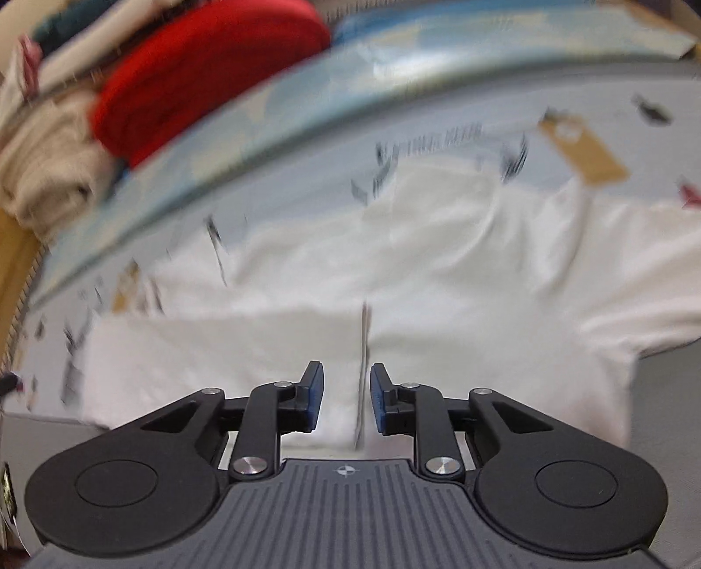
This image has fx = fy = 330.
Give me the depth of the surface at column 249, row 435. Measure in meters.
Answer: 0.066m
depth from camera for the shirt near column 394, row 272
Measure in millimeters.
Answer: 256mm
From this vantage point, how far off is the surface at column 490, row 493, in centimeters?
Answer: 4.6cm
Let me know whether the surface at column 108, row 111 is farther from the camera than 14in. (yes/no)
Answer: yes
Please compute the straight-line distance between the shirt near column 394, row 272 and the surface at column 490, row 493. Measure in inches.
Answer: 8.5in
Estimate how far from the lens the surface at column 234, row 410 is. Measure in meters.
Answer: 0.082m
